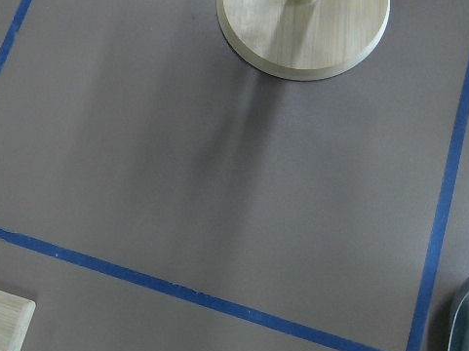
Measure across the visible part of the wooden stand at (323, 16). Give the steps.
True span: about 14.5 cm
Edge pixels: (218, 16), (387, 16)
Span in pixels = 387 - 218 = 169 px
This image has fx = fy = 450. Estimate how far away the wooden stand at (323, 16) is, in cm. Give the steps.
Depth = focal length * true span / span in pixels = 450 * 14.5 / 169 = 38.6 cm
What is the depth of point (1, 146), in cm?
39.2
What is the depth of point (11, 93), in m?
0.40
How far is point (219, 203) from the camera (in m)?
0.37
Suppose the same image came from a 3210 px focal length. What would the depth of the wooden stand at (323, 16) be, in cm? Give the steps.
Depth = focal length * true span / span in pixels = 3210 * 14.5 / 169 = 275.4 cm
